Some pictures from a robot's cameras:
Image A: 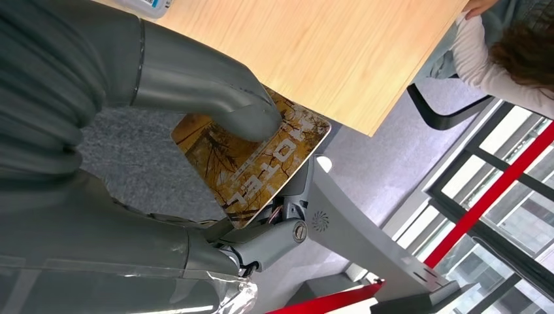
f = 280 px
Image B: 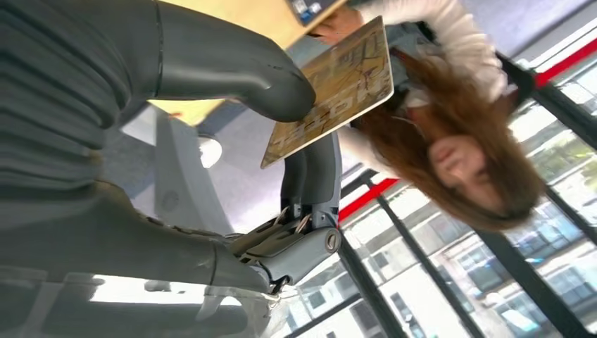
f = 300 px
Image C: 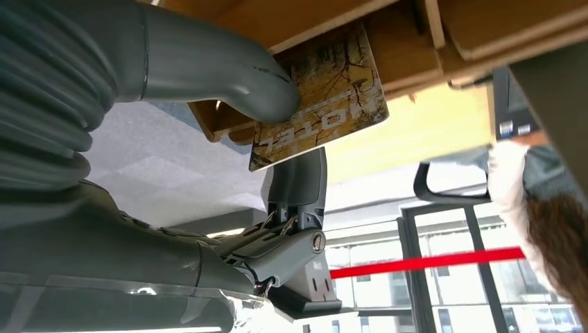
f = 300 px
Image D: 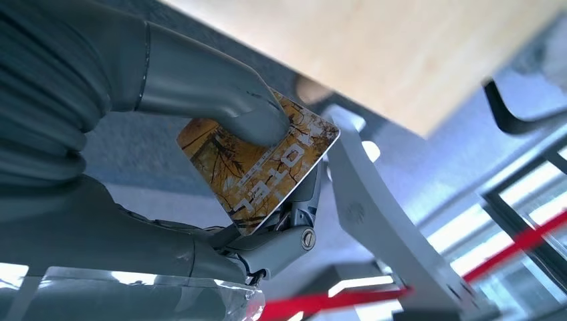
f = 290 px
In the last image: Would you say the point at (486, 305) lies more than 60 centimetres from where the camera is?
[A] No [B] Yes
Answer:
B
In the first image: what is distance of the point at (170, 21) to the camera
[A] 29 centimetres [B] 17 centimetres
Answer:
A
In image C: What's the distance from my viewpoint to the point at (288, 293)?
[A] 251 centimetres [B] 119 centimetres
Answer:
B
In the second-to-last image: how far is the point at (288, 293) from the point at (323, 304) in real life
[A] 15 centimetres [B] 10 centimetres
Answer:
A
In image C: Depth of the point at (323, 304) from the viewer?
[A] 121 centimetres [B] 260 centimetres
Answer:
A
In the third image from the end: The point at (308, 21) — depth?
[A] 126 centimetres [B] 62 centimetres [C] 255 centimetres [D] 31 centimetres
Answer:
B
